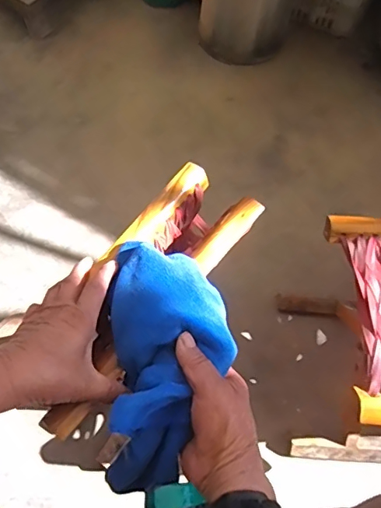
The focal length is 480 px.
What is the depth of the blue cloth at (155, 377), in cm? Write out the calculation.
Edges: (146, 242), (144, 492)
True size ≈ 22.3 cm
Apparent size = √((146 - 144)² + (492 - 242)²) = 250 px
Depth = focal length · true size / apparent size = 480 · 22.3 / 250 = 42.8 cm
